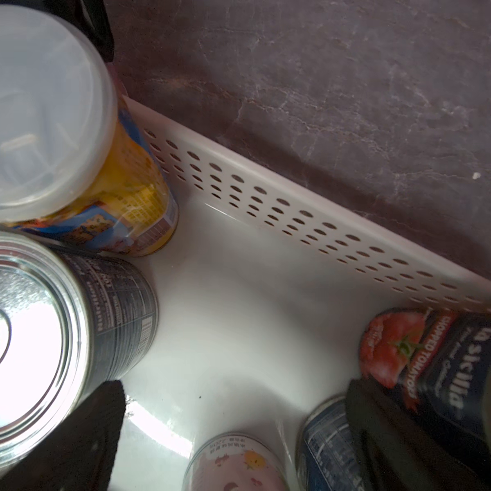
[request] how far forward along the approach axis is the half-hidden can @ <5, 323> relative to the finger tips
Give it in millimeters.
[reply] 20 mm
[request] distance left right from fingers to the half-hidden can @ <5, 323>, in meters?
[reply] 0.090 m left
